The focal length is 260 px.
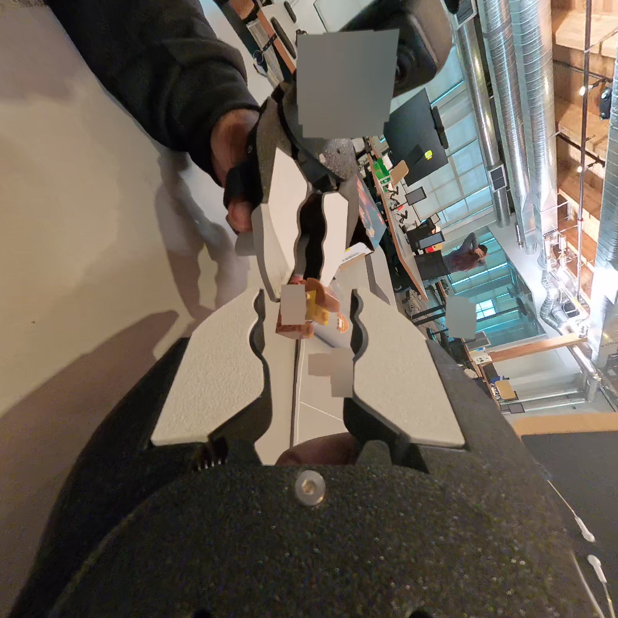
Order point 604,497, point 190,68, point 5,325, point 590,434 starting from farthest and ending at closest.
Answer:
point 590,434 → point 604,497 → point 190,68 → point 5,325

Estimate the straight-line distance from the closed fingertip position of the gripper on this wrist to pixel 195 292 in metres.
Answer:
0.117

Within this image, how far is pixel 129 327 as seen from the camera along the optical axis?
0.163m

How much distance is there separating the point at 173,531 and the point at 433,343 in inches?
3.38

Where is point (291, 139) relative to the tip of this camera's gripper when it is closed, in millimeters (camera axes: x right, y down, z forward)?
(-11, -100, 23)

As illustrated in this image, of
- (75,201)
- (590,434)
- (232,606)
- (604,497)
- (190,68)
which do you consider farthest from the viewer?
(590,434)

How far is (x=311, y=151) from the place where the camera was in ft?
0.571

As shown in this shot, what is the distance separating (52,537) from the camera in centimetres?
4.6

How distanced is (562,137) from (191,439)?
6.199 meters

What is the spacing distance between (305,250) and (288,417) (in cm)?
15.7

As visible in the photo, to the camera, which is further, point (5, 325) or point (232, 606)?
point (5, 325)

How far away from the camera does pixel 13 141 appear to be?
0.151m

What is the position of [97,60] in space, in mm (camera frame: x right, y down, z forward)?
(-173, -203, 211)

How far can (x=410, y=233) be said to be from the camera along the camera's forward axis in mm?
3707

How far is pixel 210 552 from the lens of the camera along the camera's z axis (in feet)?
0.136

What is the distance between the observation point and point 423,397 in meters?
0.072

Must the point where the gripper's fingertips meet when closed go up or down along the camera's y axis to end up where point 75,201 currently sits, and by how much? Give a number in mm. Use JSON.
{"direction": "up", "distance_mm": 59}

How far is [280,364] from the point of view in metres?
0.266

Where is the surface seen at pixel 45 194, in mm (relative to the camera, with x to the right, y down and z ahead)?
(-156, -68, 153)

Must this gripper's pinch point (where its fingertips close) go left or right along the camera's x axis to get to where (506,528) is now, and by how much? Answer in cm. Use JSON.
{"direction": "right", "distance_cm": 3.7}

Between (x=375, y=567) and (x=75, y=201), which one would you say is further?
(x=75, y=201)

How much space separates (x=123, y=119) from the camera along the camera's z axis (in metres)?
0.220

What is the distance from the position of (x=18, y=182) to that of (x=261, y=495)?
0.688ft

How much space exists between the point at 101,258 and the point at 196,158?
5.20 inches

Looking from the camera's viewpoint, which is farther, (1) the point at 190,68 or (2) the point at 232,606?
(1) the point at 190,68

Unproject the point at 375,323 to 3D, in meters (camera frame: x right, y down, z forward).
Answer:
(0.026, 0.006, 0.100)

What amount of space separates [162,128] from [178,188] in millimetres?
51
